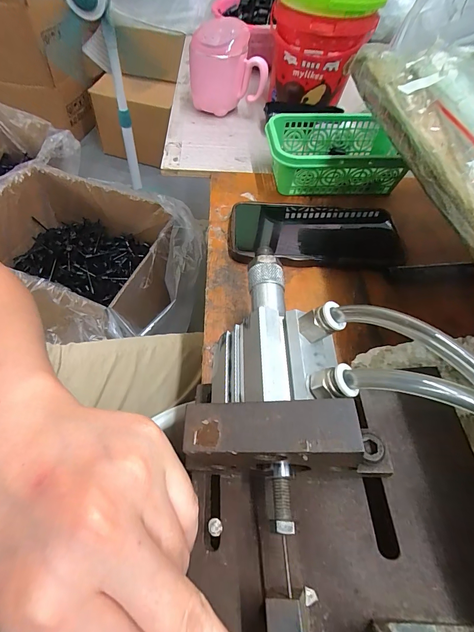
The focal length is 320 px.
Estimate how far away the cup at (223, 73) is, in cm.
45.8
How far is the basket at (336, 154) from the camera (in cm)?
37.4
